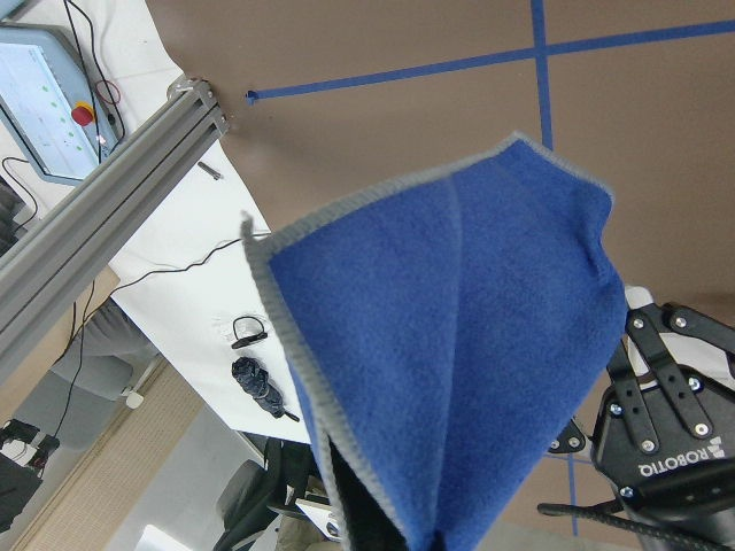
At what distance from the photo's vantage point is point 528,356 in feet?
0.668

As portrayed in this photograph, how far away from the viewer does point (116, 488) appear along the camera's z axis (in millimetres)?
2537

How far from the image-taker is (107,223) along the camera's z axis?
19.73 inches

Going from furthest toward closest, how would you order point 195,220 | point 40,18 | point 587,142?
1. point 195,220
2. point 40,18
3. point 587,142

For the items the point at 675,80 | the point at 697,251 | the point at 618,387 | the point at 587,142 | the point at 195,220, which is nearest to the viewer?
the point at 618,387

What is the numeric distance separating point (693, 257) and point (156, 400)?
8.387 ft

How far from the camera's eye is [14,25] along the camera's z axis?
76.6cm

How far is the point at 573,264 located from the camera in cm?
24.3

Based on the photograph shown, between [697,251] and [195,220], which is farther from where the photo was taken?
[195,220]

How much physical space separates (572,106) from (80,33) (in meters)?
0.680

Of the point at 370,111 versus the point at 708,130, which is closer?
the point at 708,130

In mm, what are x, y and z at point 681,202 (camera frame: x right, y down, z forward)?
(323, -74, 548)

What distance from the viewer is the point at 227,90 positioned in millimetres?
622

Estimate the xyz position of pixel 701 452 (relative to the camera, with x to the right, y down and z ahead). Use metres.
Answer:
(0.171, 0.092, 0.272)

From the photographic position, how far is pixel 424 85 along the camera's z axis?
0.544m

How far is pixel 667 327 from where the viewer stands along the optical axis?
0.276m

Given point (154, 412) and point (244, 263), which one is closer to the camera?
point (244, 263)

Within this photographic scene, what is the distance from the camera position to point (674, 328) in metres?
0.275

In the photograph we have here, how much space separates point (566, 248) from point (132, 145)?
0.454 metres

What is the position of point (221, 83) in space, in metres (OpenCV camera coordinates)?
(-0.172, -0.222, 0.618)

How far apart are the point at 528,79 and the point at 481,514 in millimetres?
445

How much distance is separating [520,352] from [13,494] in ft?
3.801

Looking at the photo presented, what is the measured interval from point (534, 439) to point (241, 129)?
1.881 feet
